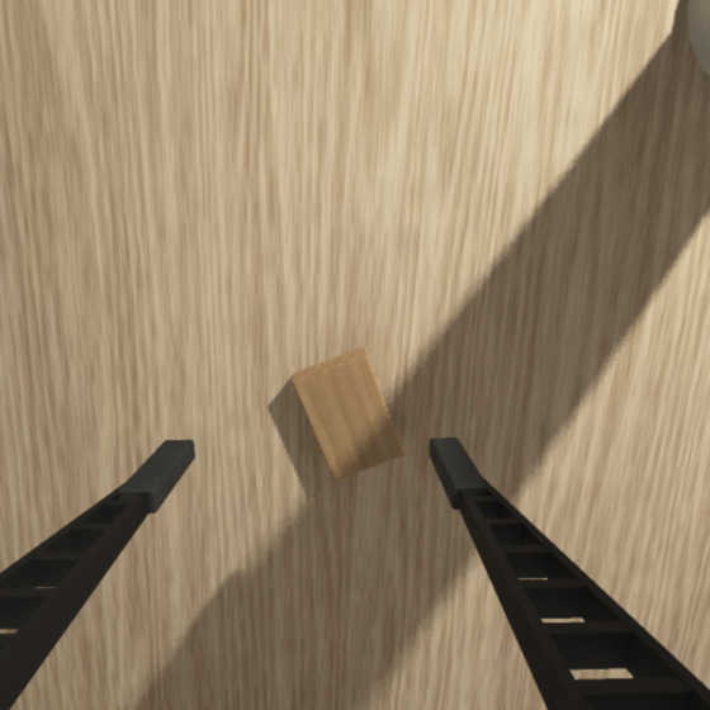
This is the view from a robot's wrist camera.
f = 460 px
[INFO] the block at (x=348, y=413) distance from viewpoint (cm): 26.8
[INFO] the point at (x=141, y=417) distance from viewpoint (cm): 29.0
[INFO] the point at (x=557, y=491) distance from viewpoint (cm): 31.0
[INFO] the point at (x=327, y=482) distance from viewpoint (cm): 30.4
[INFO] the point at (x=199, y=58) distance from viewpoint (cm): 24.8
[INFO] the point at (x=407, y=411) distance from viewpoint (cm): 29.5
